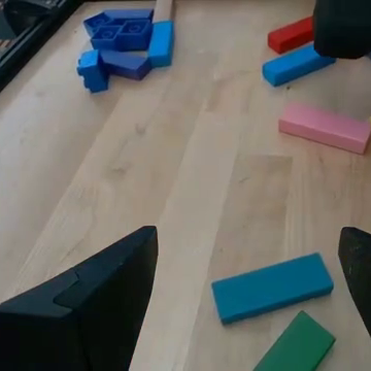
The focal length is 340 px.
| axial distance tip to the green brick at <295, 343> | 47 mm |
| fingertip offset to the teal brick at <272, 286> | 23 mm to the right, 71 mm down, 75 mm forward |
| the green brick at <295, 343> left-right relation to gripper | Right |
